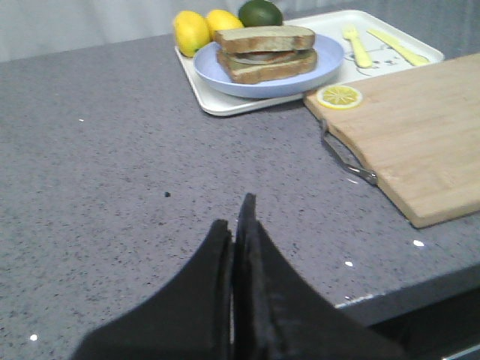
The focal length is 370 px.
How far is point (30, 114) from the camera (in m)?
0.546
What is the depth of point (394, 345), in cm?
6.1
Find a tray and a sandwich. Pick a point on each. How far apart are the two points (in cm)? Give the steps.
Tray: at (219, 104), depth ≈ 52.3 cm
Sandwich: at (256, 54), depth ≈ 53.2 cm
Offset across the image ≈ 9.1 cm
Depth offset = 53.2 - 52.3 = 0.9 cm
Distance = sqrt(offset across the image^2 + depth offset^2) = sqrt(9.1^2 + 0.9^2) = 9.1 cm
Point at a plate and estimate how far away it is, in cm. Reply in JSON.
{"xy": [328, 49], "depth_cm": 57.6}
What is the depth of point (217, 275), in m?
0.087
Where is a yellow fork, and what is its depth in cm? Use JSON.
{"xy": [350, 34], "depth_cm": 66.7}
